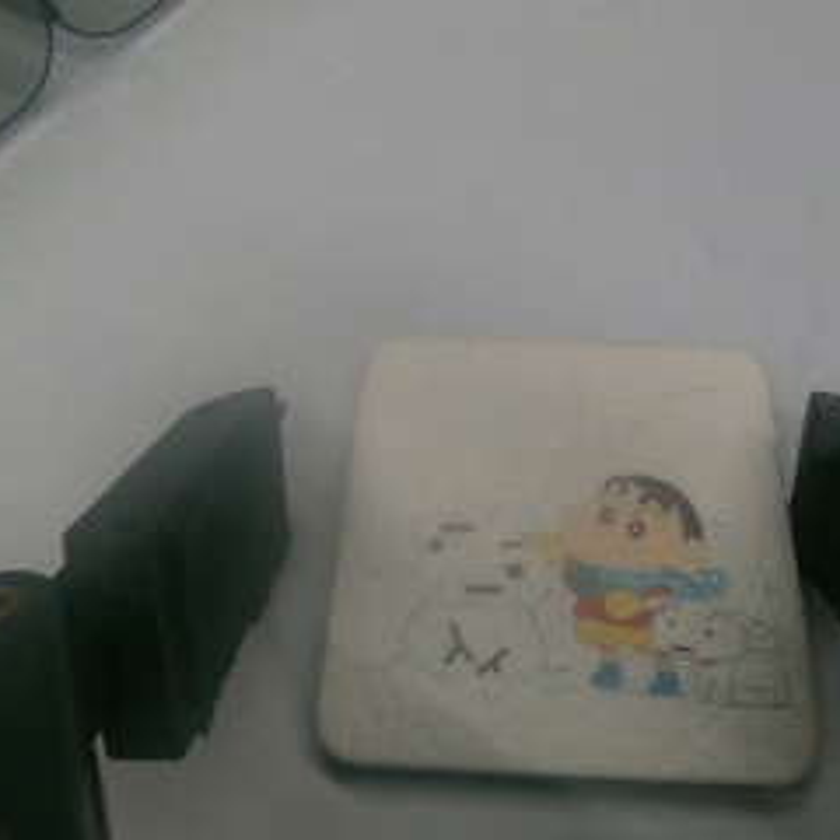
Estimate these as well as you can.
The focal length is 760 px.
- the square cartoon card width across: 0.053 metres.
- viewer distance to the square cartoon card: 0.092 metres.
